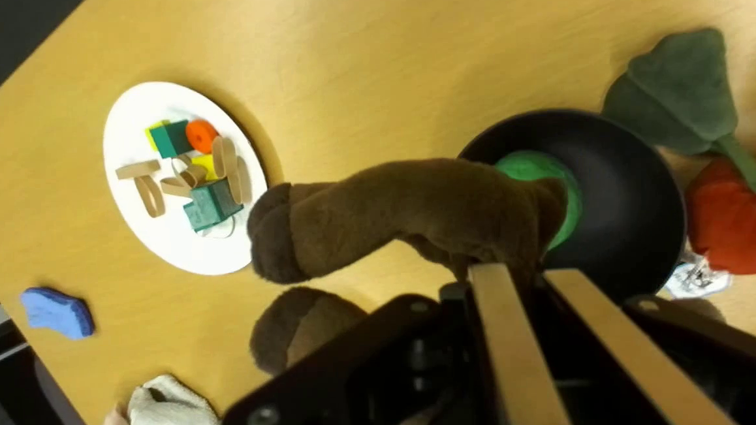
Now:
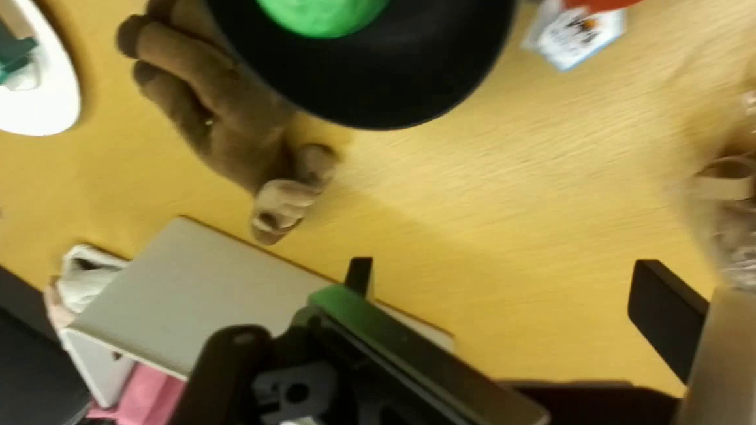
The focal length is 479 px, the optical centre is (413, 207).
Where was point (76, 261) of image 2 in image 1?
[149, 390]
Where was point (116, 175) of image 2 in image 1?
[244, 317]
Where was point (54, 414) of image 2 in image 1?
out of view
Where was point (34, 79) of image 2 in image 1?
[229, 231]
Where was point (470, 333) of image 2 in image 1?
out of view
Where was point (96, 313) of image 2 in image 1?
out of view
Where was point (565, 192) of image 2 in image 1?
hidden
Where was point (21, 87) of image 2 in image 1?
[212, 235]
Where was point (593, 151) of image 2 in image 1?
hidden
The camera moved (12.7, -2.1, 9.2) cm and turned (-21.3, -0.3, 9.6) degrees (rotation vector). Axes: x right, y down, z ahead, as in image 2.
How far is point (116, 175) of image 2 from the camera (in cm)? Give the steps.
In image 1: (244, 317)
Lens distortion: small
Without the rotation = (244, 317) rotated by (21.3, 0.3, -9.6) degrees = (256, 163)
Shift in x = 256 − 116 = 140 px
Pixels from centre = 256 − 413 = -157 px
Depth = (focal length × move right − pixels from centre × move ahead) ÷ shift = (479 × 12.7 − (-157) × 9.2) ÷ 140 = (6083.3 − (-1444.4)) ÷ 140 = 7527.7 ÷ 140 = 53.8 cm
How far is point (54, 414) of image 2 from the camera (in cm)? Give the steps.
In image 1: out of view, so can't triangulate
Depth by eye ≈ 132.5 cm
